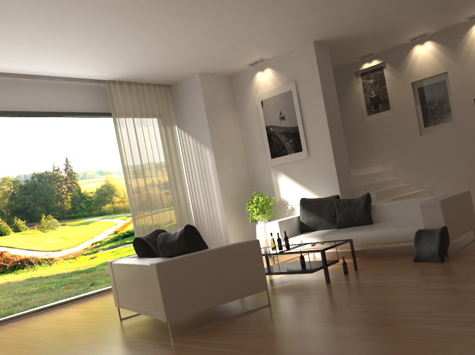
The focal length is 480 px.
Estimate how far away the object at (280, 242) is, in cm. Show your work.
Opposite edges: (278, 233), (281, 250)
Physical span ≈ 24.3 cm
Span in the image = √((281 − 278)² + (250 − 233)²) = 17 px
Distance = focal length × physical span ÷ span in the image = 480 × 24.3 ÷ 17 = 686.1 cm
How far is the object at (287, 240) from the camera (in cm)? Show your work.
Opposite edges: (284, 231), (288, 250)
Physical span ≈ 26.6 cm
Span in the image = √((288 − 284)² + (250 − 231)²) = 19 px
Distance = focal length × physical span ÷ span in the image = 480 × 26.6 ÷ 19 = 672.0 cm
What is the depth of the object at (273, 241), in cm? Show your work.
Opposite edges: (271, 233), (274, 250)
Physical span ≈ 25.1 cm
Span in the image = √((274 − 271)² + (250 − 233)²) = 17 px
Distance = focal length × physical span ÷ span in the image = 480 × 25.1 ÷ 17 = 708.7 cm
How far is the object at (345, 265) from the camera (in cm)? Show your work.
Opposite edges: (343, 256), (346, 274)
Physical span ≈ 24.6 cm
Span in the image = √((346 − 343)² + (274 − 256)²) = 18 px
Distance = focal length × physical span ÷ span in the image = 480 × 24.6 ÷ 18 = 656.0 cm
